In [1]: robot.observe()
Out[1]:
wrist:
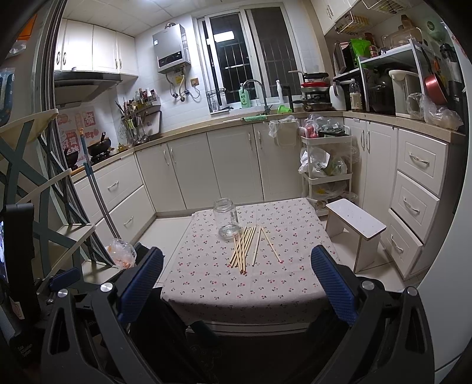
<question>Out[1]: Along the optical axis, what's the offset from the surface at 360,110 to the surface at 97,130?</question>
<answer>513 millimeters farther.</answer>
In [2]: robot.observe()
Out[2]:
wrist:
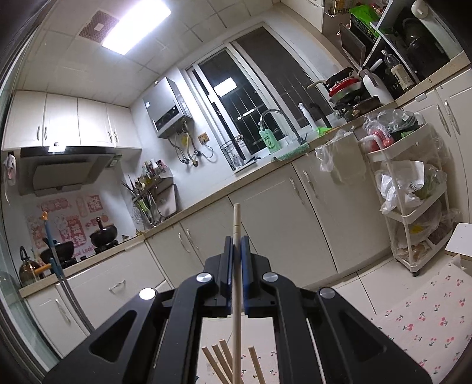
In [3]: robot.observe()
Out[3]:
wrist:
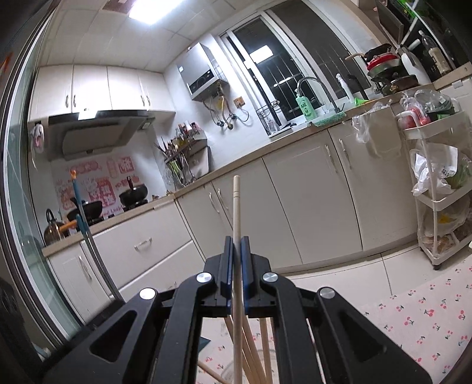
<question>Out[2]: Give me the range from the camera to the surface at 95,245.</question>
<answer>That's 1063 millimeters.</answer>
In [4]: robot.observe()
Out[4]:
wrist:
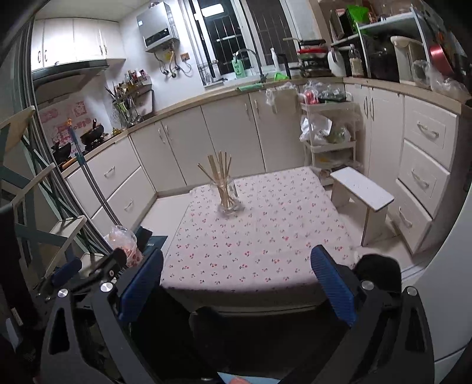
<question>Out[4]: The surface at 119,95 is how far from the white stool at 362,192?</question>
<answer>Straight line: 2422 millimeters.</answer>
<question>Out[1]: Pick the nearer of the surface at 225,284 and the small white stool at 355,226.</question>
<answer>Looks like the surface at 225,284.</answer>
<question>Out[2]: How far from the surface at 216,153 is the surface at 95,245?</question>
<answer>About 1332 millimeters, straight-line.</answer>
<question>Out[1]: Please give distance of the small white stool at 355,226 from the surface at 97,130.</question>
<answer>That's roughly 2521 millimeters.</answer>
